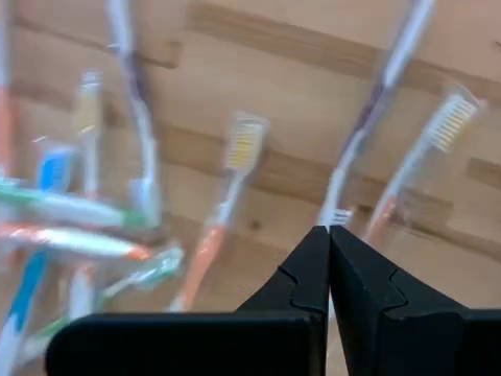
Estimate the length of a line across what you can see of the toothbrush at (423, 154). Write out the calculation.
Actual size ≈ 9.2 cm
Edge pixels: (369, 222), (471, 94)
Apparent size = √((471 - 369)² + (222 - 94)²) = 164 px
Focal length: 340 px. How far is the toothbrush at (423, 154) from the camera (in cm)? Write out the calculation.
Depth = focal length × actual size / apparent size = 340 × 9.2 / 164 = 19.1 cm
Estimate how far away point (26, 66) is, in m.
0.216
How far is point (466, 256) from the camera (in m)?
0.200
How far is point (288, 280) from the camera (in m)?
0.069
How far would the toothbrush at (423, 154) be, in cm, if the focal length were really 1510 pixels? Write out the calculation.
Depth = focal length × actual size / apparent size = 1510 × 9.2 / 164 = 84.7 cm
